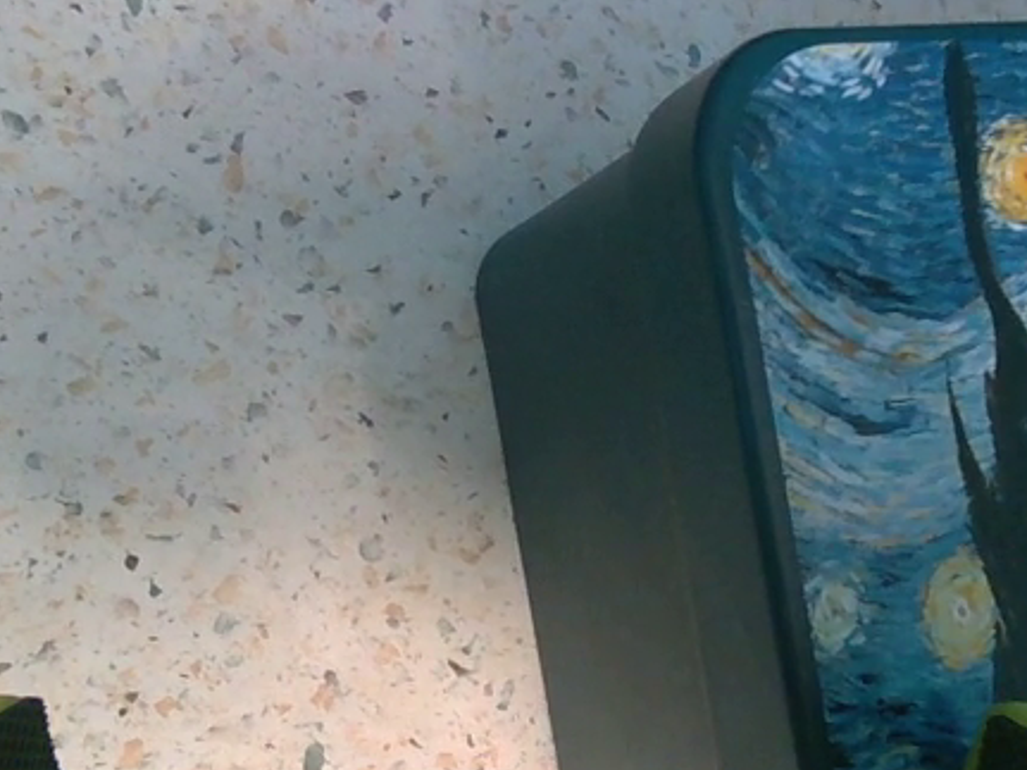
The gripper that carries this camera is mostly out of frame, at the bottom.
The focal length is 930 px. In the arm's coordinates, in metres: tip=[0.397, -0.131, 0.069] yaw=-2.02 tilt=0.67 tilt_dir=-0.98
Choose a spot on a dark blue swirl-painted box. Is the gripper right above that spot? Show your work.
Dark blue swirl-painted box: at (875, 368)
Where the gripper would land: (368, 656)
Offset right in the image ≈ 0.034 m
Offset up in the image ≈ 0.038 m
Image right, in the arm's axes = (cos(yaw), sin(yaw)) = (cos(-2.02), sin(-2.02)) = (-0.434, -0.901)
Image up, in the arm's axes = (-sin(yaw), cos(yaw)) = (0.901, -0.434)
Move = offset right * image right + offset up * image up = 0.034 * (-0.434, -0.901) + 0.038 * (0.901, -0.434) = (0.019, -0.047) m
New position = tip + move = (0.397, -0.131) + (0.019, -0.047) = (0.416, -0.178) m
Distance to move = sqrt(0.019^2 + (-0.047)^2) = 0.051 m
Lined up (within 0.02 m)? 0.051 >= 0.02, so no
